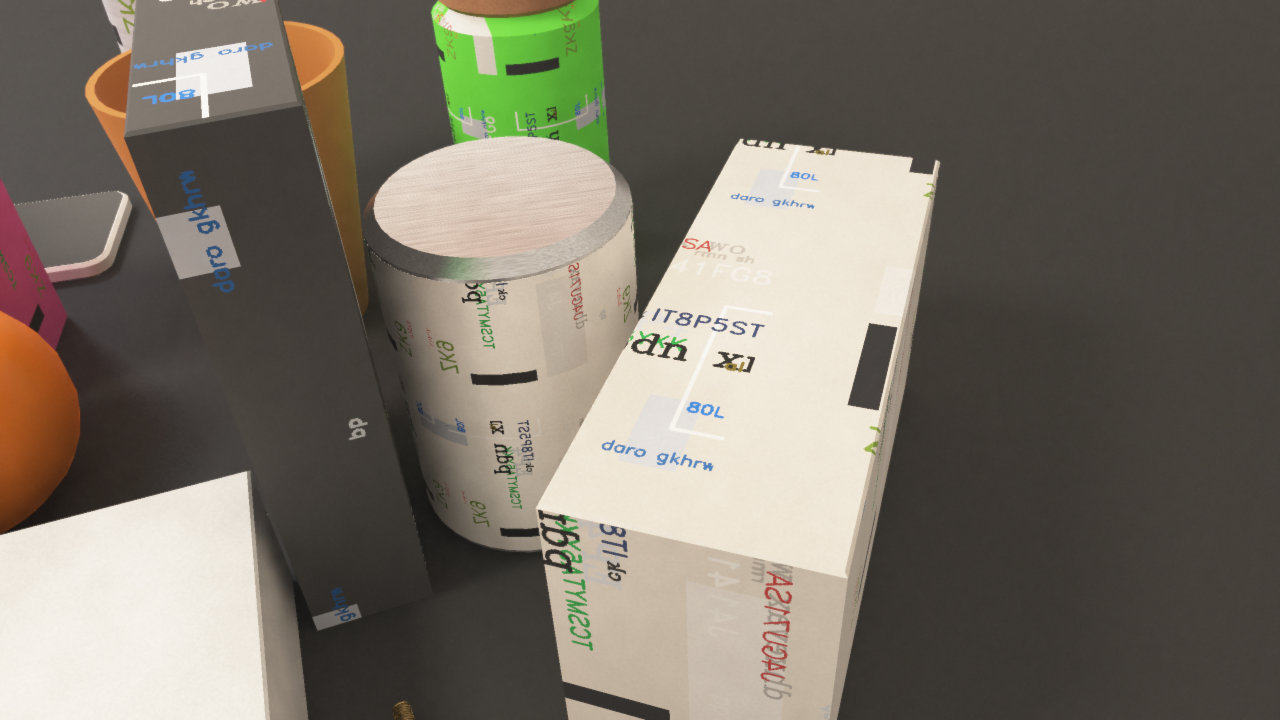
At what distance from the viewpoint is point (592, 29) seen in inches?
14.96

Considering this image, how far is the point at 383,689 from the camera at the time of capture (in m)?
0.285

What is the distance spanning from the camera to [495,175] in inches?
11.26

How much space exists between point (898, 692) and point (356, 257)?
26.1 centimetres

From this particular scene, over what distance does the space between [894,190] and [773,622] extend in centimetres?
14.9

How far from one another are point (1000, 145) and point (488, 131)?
27.5cm

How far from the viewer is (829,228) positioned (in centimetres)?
28.9

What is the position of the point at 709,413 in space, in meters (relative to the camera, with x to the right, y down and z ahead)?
(0.016, 0.012, 0.230)

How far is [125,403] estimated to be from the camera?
0.388 m

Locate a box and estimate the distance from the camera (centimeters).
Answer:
(743, 448), 22.1 centimeters

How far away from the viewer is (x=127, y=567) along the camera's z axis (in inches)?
10.28

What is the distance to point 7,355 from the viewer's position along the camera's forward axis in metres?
0.311

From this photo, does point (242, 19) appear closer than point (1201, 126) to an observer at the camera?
Yes

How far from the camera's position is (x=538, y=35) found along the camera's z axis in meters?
0.363

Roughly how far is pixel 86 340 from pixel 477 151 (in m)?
0.225

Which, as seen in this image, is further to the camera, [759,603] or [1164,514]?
[1164,514]

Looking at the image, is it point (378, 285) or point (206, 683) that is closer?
point (206, 683)

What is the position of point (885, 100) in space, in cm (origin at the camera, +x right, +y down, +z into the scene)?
(13.6, -14.3, 56.4)
